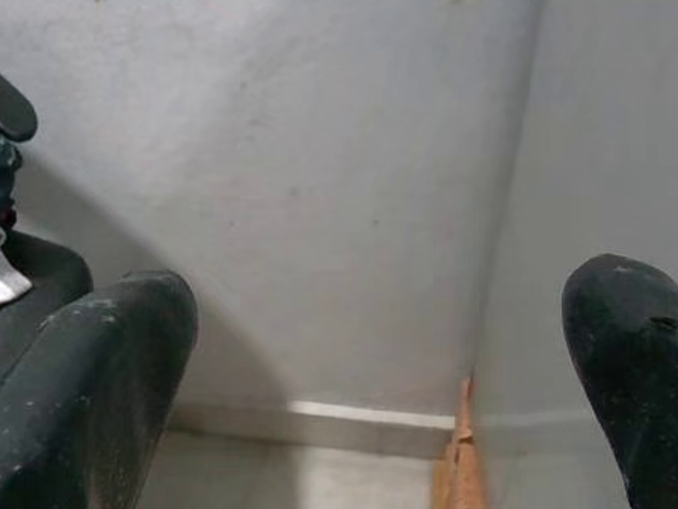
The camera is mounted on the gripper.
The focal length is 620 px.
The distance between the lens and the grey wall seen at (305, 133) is 0.65 meters.
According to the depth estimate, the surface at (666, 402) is 0.07 meters from the camera.
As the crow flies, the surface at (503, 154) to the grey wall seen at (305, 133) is 0.21 meters.
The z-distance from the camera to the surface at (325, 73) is 0.61 meters.
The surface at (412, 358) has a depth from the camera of 0.82 meters.
